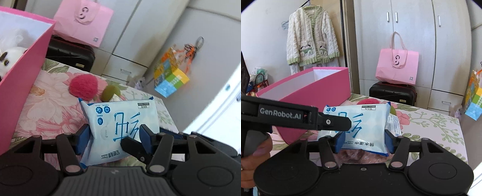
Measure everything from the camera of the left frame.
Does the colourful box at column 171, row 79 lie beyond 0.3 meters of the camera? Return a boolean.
true
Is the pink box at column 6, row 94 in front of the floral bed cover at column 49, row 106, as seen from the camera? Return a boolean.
true
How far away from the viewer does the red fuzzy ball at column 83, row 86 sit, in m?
approx. 0.27 meters
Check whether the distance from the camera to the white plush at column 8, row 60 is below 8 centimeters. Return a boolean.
false
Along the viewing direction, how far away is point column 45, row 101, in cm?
approx. 23 centimeters
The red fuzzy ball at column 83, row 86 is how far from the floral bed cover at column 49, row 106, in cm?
approx. 8 centimeters
